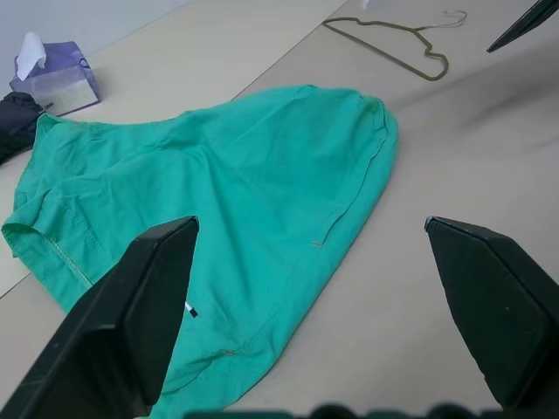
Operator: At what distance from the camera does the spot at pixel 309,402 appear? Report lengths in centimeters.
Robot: Roughly 19.2 cm.
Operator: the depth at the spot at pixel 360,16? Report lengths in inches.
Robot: Roughly 22.9 in.
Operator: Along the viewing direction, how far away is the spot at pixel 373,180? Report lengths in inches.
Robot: Roughly 11.6 in.
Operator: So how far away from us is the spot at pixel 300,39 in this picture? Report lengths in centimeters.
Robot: Roughly 54.6 cm.
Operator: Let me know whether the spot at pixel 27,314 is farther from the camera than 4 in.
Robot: Yes.
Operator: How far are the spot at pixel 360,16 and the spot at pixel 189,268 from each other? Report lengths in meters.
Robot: Roughly 0.620 m.
